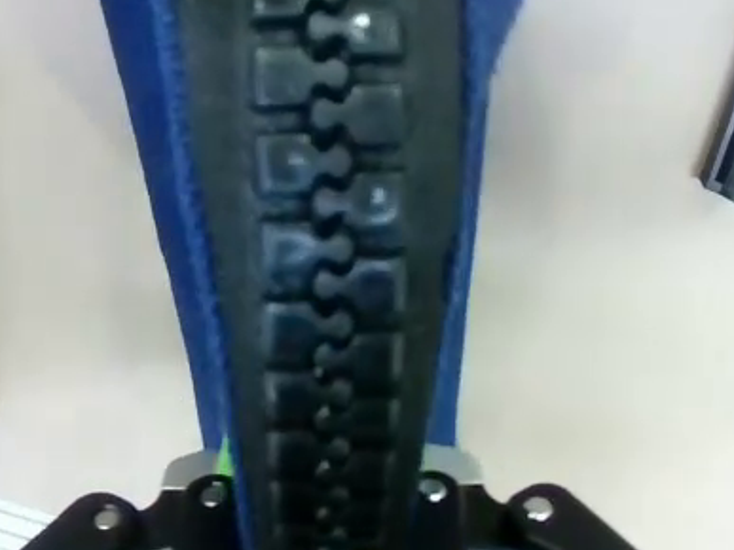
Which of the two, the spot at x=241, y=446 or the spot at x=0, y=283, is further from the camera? spot at x=0, y=283
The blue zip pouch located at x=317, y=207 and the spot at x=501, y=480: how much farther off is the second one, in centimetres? 16.2
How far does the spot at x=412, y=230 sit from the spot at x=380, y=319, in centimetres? 1.0
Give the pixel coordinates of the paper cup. paper cup not visible
